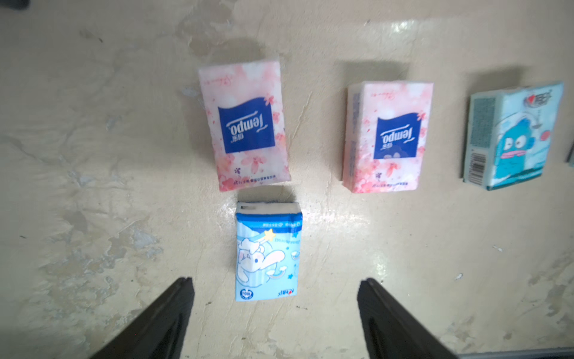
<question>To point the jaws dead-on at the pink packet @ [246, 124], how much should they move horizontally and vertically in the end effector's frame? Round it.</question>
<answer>left: 2 cm, up: 6 cm</answer>
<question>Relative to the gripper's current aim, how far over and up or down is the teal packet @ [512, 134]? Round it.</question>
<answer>right: 17 cm, up: 5 cm</answer>
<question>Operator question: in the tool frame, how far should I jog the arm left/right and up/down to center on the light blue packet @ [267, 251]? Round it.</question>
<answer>left: 1 cm, down: 3 cm</answer>
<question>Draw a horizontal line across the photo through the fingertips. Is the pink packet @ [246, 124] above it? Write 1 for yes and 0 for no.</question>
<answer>1</answer>
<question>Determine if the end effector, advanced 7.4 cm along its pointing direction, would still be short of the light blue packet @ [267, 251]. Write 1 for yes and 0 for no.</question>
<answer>0</answer>
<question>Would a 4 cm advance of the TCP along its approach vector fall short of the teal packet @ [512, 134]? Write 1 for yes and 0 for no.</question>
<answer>1</answer>
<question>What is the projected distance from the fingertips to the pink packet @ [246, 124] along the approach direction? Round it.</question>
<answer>6 cm</answer>
